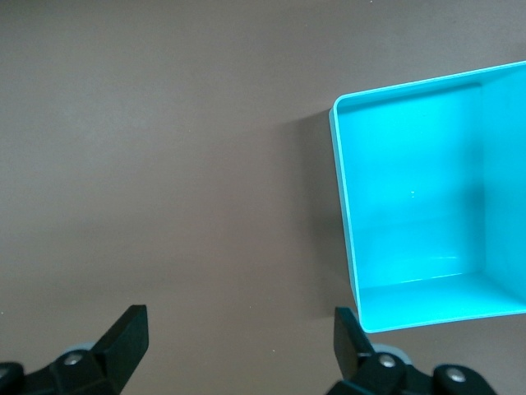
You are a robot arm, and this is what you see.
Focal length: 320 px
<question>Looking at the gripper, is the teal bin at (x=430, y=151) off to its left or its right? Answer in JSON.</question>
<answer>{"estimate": "right"}</answer>
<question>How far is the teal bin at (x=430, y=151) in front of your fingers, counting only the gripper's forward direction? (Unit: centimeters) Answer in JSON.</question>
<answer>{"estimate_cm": 32.5}</answer>
